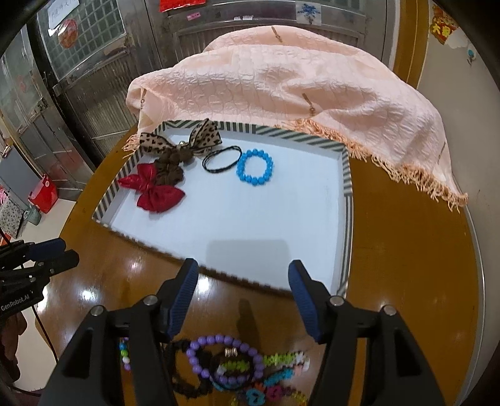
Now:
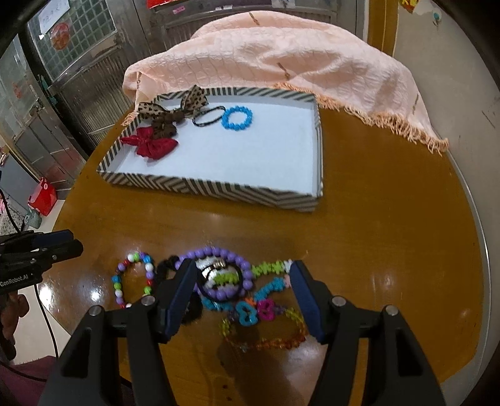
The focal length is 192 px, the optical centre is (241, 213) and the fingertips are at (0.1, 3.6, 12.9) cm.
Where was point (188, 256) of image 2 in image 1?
[199, 342]
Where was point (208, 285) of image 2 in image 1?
[219, 373]
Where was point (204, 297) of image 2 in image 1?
[215, 383]
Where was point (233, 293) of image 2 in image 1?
[244, 380]
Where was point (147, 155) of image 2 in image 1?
[148, 208]
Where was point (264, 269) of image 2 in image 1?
[275, 360]
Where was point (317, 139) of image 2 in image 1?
[347, 213]
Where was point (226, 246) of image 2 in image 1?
[239, 337]
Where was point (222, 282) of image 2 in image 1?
[233, 369]
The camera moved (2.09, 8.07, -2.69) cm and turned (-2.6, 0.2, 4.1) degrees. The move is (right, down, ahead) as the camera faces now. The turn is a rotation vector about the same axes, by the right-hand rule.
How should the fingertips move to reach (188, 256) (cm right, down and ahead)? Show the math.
In image 1: (199, 342)
Lens distortion: too large to triangulate
Depth ≈ 18.9 cm
Right of the camera ≈ -5.4 cm
Down from the camera ≈ 4.4 cm
From the fingertips = (right, down, depth) - fingertips = (-5.4, 4.4, 18.9) - (0.1, 3.6, 12.9) = (-5.5, 0.8, 6.0) cm
Would closing now pinch that exact spot? no
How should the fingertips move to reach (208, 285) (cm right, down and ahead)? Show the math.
In image 1: (219, 373)
Lens distortion: too large to triangulate
Depth ≈ 17.1 cm
Right of the camera ≈ -3.2 cm
Down from the camera ≈ 6.9 cm
From the fingertips = (right, down, depth) - fingertips = (-3.2, 6.9, 17.1) - (0.1, 3.6, 12.9) = (-3.3, 3.3, 4.2) cm
Would closing now pinch that exact spot? no
